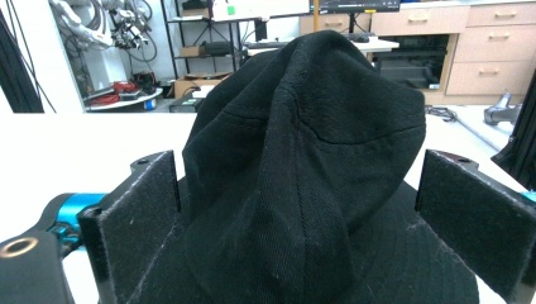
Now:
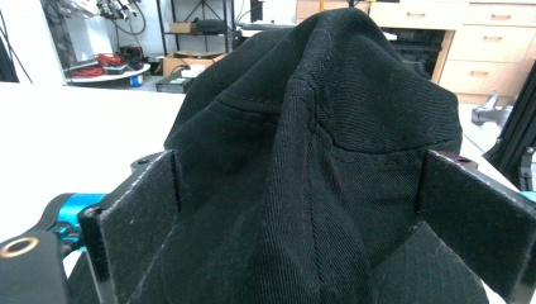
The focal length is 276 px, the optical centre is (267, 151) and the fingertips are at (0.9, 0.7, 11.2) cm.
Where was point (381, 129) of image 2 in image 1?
[358, 124]
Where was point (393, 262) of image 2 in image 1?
[384, 242]
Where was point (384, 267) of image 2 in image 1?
[374, 245]
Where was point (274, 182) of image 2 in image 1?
[266, 164]
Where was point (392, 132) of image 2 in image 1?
[367, 125]
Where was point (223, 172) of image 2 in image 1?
[232, 171]
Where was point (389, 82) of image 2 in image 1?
[362, 86]
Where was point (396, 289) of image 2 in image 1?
[385, 262]
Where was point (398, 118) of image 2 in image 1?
[371, 113]
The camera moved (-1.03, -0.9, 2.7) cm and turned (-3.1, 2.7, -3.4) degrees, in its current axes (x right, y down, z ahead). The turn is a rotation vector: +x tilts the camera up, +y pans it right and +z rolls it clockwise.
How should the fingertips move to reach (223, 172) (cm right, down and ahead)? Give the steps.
In image 1: (232, 171)
Lens distortion: small
With the camera's turn undone = (232, 171) rotated by (3.1, -2.7, 3.4) degrees = (218, 154)
Disparity in y = 154 - 172 = -18 px
Pixels from centre = 154 - 151 = 3 px
Depth = (focal length * move down - pixels from centre * move ahead) / disparity = (276 * (-0.9) - 3 * 2.7) / (-18) = (-248.4 - 8.1) / (-18) = -256.5 / (-18) = 14.2 cm
Right of the camera = (x - centre x) * depth / focal length = (223 - 267) * 14.2 / 276 = -2.3 cm
Down from the camera = (y - centre y) * depth / focal length = (172 - 151) * 14.2 / 276 = 1.1 cm
Offset = (right, down, depth) - fingertips = (-2.3, 1.1, 14.2) - (0.9, 0.7, 11.2) = (-3.2, 0.4, 3.0) cm
Between the fingers? no
